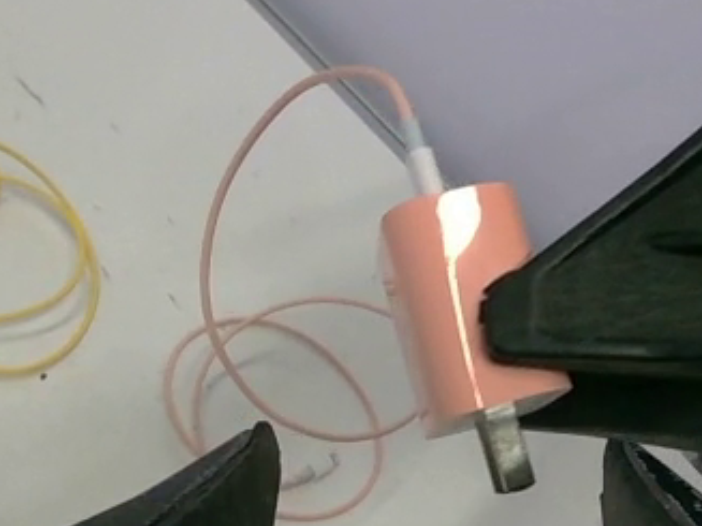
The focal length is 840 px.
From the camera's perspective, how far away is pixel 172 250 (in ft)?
1.626

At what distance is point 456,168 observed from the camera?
0.751 metres

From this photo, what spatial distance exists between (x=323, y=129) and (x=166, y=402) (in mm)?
297

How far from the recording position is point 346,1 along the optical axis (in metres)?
0.769

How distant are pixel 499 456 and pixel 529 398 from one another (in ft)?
0.041

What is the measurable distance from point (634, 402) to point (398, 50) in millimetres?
606

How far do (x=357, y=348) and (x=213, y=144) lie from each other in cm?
17.2

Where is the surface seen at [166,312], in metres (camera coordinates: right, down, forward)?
(-0.096, 0.027, 0.462)

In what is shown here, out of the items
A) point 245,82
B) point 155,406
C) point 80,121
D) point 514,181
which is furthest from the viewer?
point 514,181

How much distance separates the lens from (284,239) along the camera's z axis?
55.0 centimetres

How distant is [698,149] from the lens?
0.150m

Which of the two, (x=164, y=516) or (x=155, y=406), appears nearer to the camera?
(x=164, y=516)

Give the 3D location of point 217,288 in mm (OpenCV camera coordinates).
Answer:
(-74, 16, 492)

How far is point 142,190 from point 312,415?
0.169 m

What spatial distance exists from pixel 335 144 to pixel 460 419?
517 millimetres

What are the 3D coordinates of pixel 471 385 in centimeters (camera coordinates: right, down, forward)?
(2.1, 2.2, 14.7)

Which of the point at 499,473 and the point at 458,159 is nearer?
the point at 499,473

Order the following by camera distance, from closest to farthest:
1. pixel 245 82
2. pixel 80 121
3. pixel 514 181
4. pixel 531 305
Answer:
pixel 531 305, pixel 80 121, pixel 245 82, pixel 514 181

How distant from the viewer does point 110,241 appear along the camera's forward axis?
0.479 meters

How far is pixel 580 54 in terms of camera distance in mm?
653

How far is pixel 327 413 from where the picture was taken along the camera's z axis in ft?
1.529

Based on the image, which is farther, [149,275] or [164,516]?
[149,275]

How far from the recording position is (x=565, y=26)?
25.77 inches
